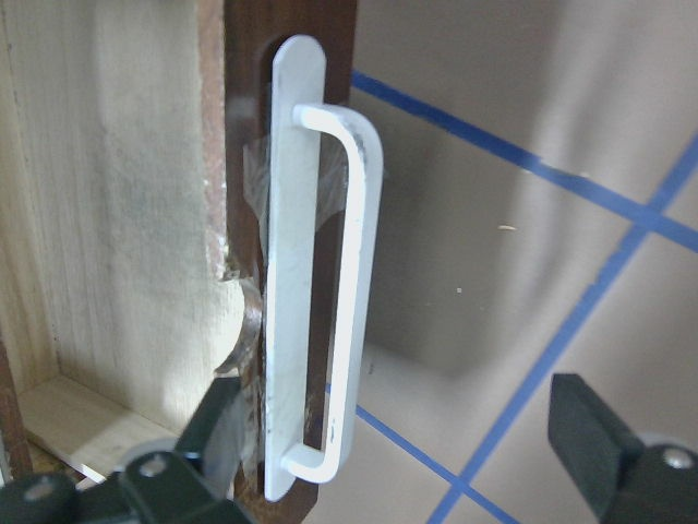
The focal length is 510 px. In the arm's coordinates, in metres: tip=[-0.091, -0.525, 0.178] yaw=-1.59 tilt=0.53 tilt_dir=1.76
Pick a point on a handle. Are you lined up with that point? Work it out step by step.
Handle: pixel (301, 115)
Going straight down, the gripper lands at: (529, 245)
Offset right in the picture ~ -0.043 m
Offset up in the picture ~ 0.080 m
Picture right, in the arm's axes = (cos(yaw), sin(yaw)) = (cos(-1.59), sin(-1.59)) = (-0.019, -1.000)
Picture up, in the arm's axes = (-sin(yaw), cos(yaw)) = (1.000, -0.019)
Move = offset right * picture right + offset up * picture up = -0.043 * (-0.019, -1.000) + 0.080 * (1.000, -0.019) = (0.081, 0.041) m
Goal = tip + move = (-0.091, -0.525) + (0.081, 0.041) = (-0.010, -0.484) m
Length of the move = sqrt(0.081**2 + 0.041**2) = 0.091 m
Lined up (within 0.02 m)? 0.091 >= 0.02, so no
